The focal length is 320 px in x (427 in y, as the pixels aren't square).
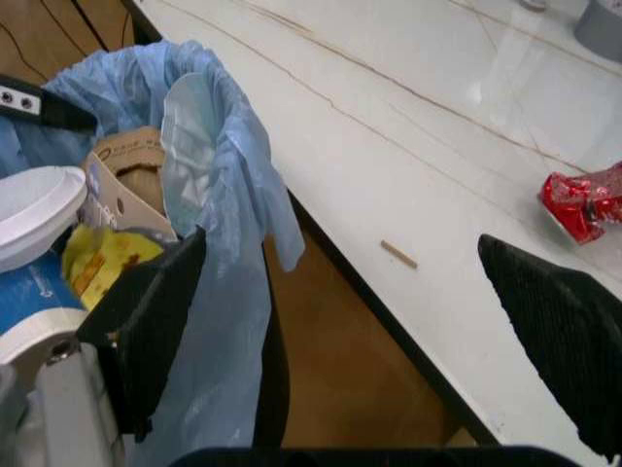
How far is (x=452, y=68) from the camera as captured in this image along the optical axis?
0.45 m

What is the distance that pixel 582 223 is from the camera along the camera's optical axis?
0.931 feet

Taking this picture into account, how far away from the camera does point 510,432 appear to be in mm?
212

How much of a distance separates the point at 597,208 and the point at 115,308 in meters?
0.38

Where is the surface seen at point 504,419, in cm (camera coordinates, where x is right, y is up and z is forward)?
(13.9, -9.7, 21.7)

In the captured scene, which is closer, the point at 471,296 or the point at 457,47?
the point at 471,296

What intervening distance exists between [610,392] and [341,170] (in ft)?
0.88

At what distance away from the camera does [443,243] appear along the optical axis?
0.29 metres

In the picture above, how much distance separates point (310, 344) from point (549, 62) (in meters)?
0.82

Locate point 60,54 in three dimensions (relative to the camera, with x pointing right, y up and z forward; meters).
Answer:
(-1.238, 0.676, 1.551)

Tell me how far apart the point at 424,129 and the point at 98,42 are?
1.90 m

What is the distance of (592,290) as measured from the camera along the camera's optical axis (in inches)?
3.13

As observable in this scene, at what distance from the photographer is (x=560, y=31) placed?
557 mm

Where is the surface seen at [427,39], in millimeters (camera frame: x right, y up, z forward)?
(188, 230, 487)

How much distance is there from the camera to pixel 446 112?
395 millimetres

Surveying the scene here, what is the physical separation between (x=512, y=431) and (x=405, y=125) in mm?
257

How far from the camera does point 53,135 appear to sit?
24.0 centimetres

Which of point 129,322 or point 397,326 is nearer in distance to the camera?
point 129,322

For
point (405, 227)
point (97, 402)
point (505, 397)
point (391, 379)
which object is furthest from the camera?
point (391, 379)

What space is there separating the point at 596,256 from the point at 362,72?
0.30m

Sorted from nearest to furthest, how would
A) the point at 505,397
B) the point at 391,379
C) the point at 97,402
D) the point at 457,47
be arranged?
1. the point at 97,402
2. the point at 505,397
3. the point at 457,47
4. the point at 391,379

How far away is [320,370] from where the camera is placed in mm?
1002

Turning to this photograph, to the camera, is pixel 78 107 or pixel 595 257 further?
pixel 595 257
